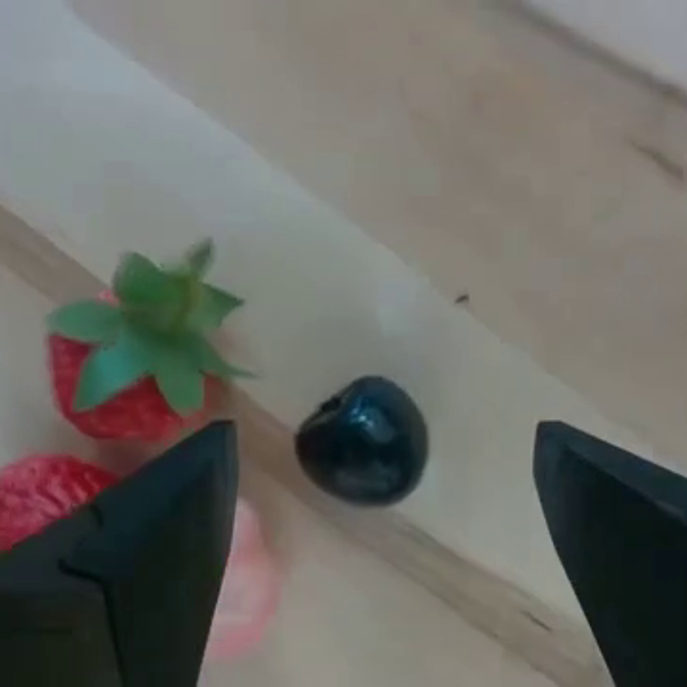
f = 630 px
Question: Suppose the small glossy black fruit at (361, 439) stays put and the strawberry at (138, 365) is blown toward it. Would the strawberry at (138, 365) drift to the right in the photo?
[1] yes [2] no
Answer: [1]

Question: Moving sideways at a steady speed, the strawberry at (138, 365) would exit the picture quickest by heading which way, left or right?
[1] left [2] right
Answer: [1]

